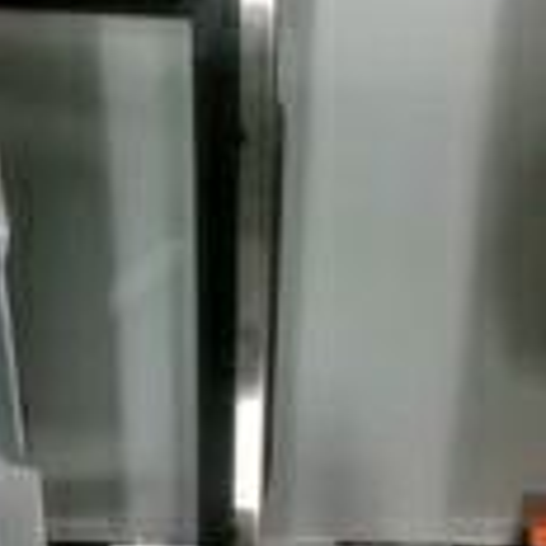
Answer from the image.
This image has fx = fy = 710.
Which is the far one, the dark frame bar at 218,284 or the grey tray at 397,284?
Of the dark frame bar at 218,284 and the grey tray at 397,284, the more remote from the camera is the grey tray.

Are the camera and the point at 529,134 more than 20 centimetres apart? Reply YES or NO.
YES

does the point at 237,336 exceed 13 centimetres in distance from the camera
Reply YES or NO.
YES

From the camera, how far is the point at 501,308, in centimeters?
The scene depth at the point at 501,308 is 33.4 centimetres.

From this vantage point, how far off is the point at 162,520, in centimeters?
The camera sees the point at 162,520 at a depth of 33.7 centimetres.

